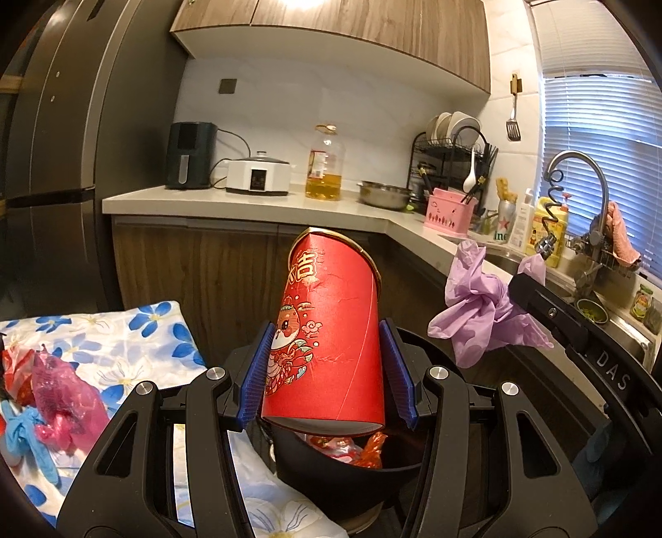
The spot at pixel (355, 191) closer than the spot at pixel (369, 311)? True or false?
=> False.
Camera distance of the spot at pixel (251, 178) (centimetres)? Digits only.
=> 89.2
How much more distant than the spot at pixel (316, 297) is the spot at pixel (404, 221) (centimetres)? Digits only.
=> 70.3
